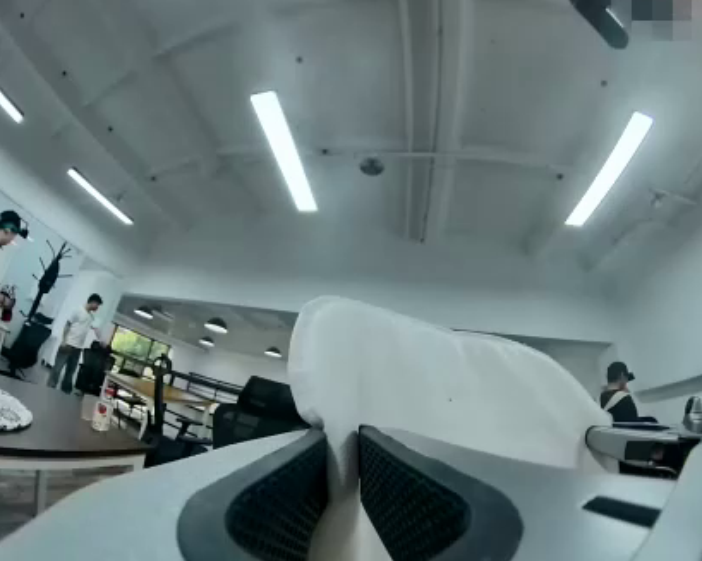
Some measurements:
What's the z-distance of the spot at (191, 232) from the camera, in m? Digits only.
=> 4.36
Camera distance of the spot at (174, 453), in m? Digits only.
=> 1.34
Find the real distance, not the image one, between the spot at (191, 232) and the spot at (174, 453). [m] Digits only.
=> 4.09
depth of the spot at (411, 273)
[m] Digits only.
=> 3.33
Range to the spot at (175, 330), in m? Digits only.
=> 5.46
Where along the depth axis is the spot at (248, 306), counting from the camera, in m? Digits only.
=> 3.46
